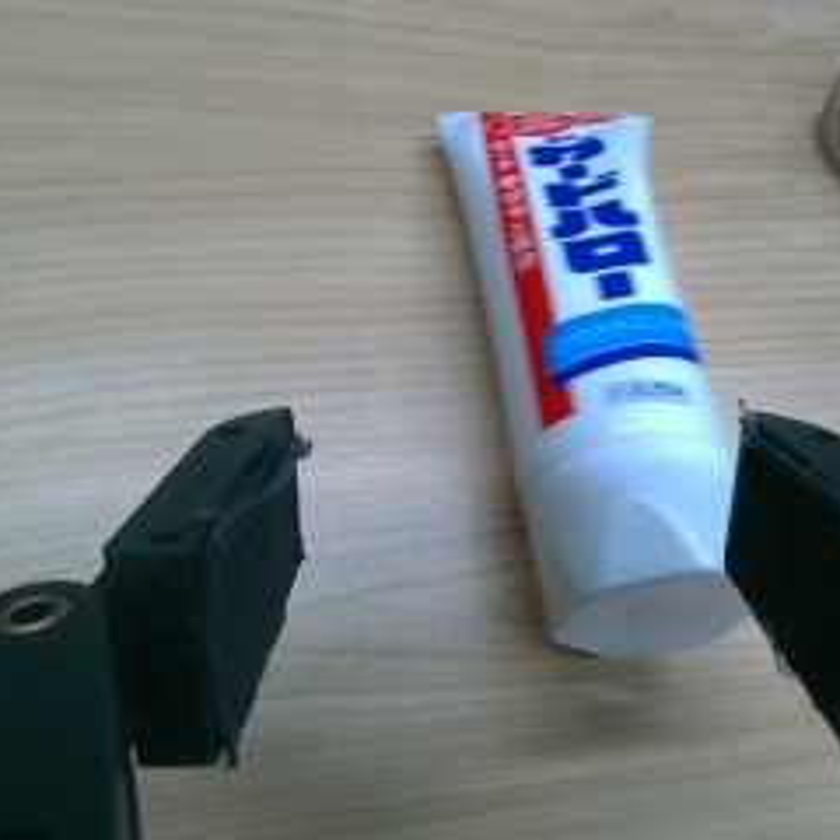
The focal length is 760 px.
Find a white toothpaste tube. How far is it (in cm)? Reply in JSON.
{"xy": [621, 456], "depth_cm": 12.6}
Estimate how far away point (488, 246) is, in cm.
17.2
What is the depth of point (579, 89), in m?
0.250
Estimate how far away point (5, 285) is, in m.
0.171
